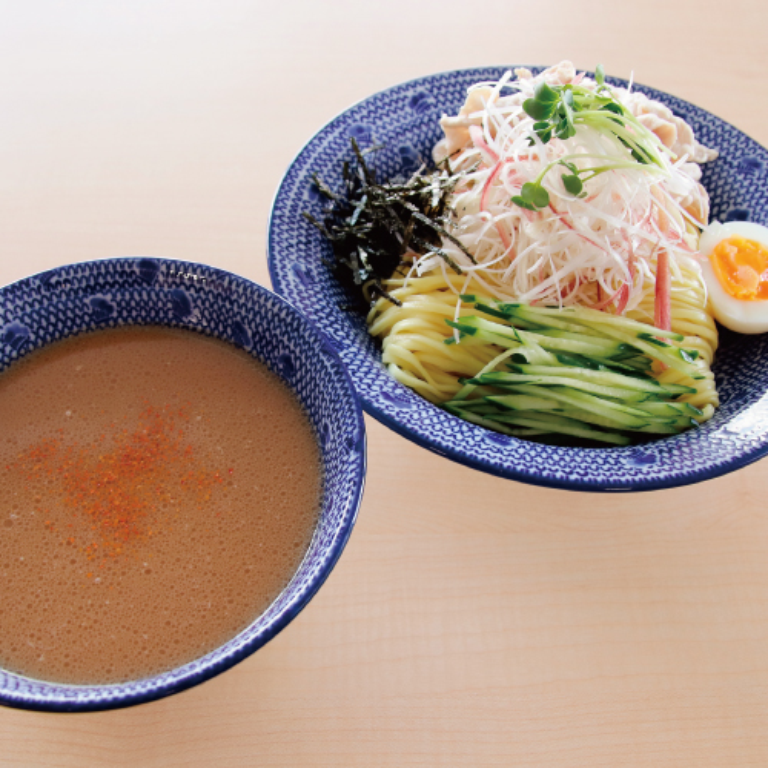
In the actual world, the yellow noodle @ (473, 355) is how far from the shredded cucumber @ (573, 375)?
=> 0.043 m
Checking: how far is the yellow noodle from my camera right now?
=> 0.403 m
Guess how far the shredded cucumber is from the lens.
=> 0.382 m
does pixel (23, 40) sit closer to the lens than the cucumber strip @ (605, 378) does
Reply YES or NO.
=> NO
Are the camera and pixel (248, 338) separated by more than 0.7 m? Reply YES or NO.
=> NO
